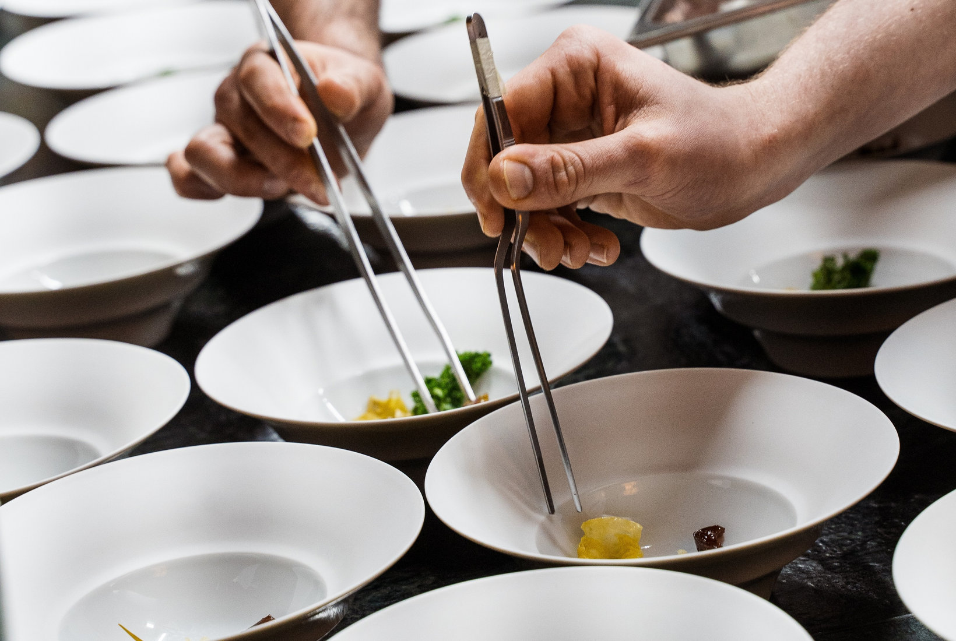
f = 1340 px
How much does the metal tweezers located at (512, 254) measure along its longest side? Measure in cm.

20.7 cm.

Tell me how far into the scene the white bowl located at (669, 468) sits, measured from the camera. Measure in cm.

62.1 cm.

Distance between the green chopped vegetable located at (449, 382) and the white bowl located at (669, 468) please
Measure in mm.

142 mm.

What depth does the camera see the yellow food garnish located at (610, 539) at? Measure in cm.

56.2 cm.

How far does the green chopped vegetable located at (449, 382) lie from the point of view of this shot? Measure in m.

0.712 m.

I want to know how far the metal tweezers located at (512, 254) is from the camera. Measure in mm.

578 mm.

